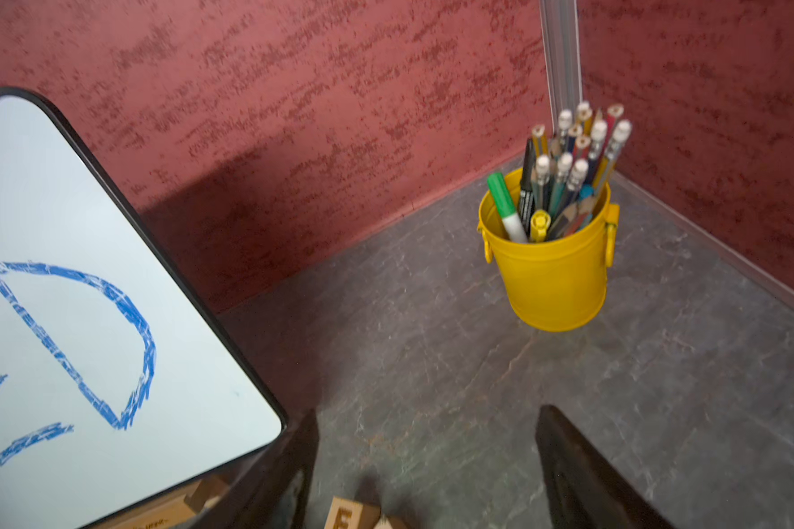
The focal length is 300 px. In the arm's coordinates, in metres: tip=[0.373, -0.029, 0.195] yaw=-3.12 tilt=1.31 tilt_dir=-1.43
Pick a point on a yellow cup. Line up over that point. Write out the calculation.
Yellow cup: at (551, 270)
Going straight down, the gripper lands at: (538, 521)
Offset right in the image ~ 0.059 m
Offset up in the image ~ 0.124 m
Image right, in the arm's axes = (cos(yaw), sin(yaw)) = (cos(-3.12), sin(-3.12)) = (-1.000, -0.022)
Image up, in the arm's axes = (-sin(yaw), cos(yaw)) = (0.022, -1.000)
Move = offset right * image right + offset up * image up = 0.059 * (-1.000, -0.022) + 0.124 * (0.022, -1.000) = (-0.056, -0.125) m
Goal = tip + move = (0.373, -0.029) + (-0.056, -0.125) = (0.317, -0.154) m
Distance to move = sqrt((-0.056)**2 + (-0.125)**2) = 0.137 m
Lined up already (within 0.02 m)? 0.137 >= 0.02, so no
